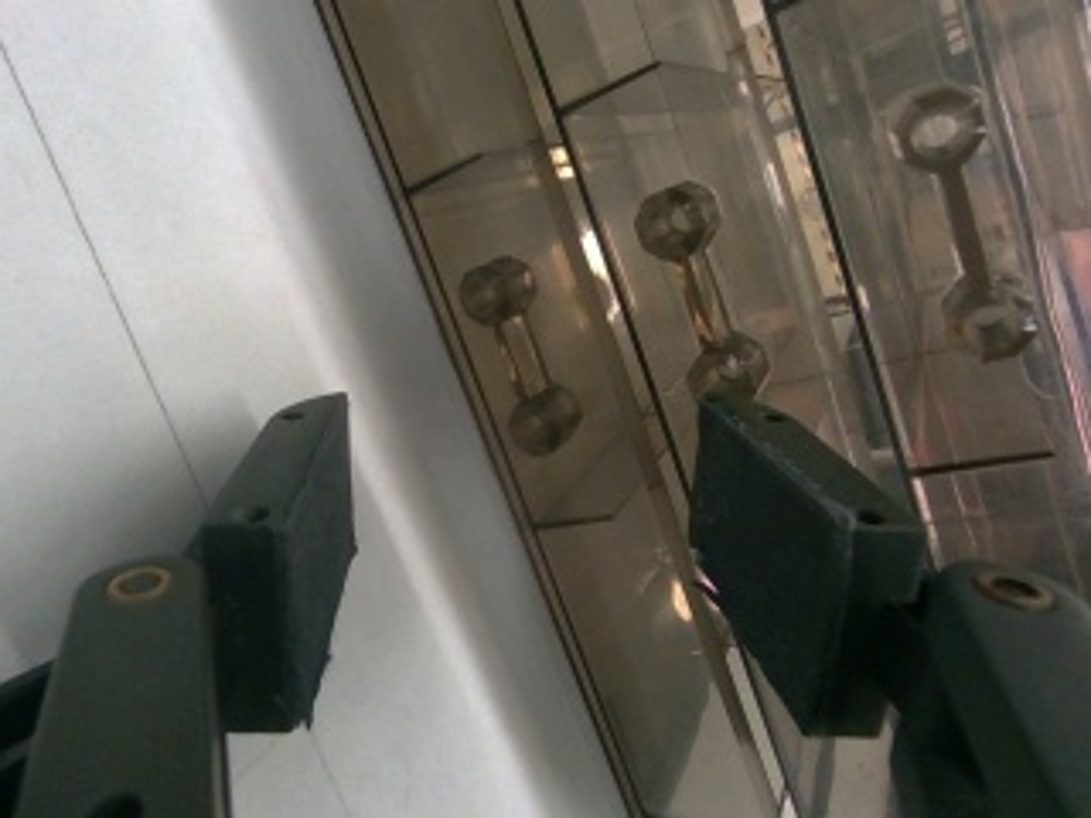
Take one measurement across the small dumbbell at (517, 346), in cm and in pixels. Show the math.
True size ≈ 3.5 cm
Edges: (488, 264), (554, 447)
Apparent size = √((554 − 488)² + (447 − 264)²) = 195 px
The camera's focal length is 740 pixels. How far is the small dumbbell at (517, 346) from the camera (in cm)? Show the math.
Distance = focal length × true size / apparent size = 740 × 3.5 / 195 = 13.3 cm
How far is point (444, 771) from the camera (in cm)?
12.4
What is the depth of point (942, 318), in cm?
10.1
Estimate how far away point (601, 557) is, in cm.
14.7
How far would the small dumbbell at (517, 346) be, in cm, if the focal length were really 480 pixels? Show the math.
Distance = focal length × true size / apparent size = 480 × 3.5 / 195 = 8.6 cm
